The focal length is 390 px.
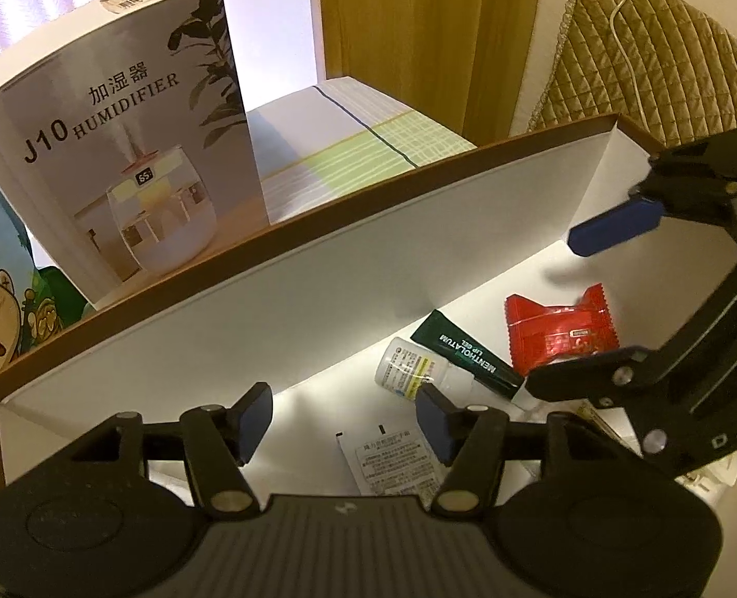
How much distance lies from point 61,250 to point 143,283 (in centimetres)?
6.1

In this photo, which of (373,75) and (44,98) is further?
(373,75)

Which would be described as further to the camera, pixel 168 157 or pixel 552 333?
pixel 552 333

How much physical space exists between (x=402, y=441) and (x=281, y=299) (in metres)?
0.10

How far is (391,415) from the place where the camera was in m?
0.20

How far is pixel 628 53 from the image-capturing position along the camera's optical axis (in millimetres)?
418

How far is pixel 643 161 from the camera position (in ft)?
0.57

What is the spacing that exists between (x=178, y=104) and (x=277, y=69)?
0.39 meters

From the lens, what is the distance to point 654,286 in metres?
0.20

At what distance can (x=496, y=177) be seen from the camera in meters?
0.16

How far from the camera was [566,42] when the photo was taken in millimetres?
490

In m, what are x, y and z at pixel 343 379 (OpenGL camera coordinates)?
(-0.014, -0.044, -0.209)

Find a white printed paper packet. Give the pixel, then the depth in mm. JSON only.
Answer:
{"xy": [389, 461], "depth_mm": 178}

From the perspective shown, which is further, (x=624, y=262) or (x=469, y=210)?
(x=624, y=262)

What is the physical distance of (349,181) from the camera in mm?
298

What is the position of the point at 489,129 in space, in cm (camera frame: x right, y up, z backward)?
(25.8, 35.3, -72.6)

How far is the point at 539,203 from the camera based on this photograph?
0.20 metres

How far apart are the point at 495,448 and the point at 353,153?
0.29m
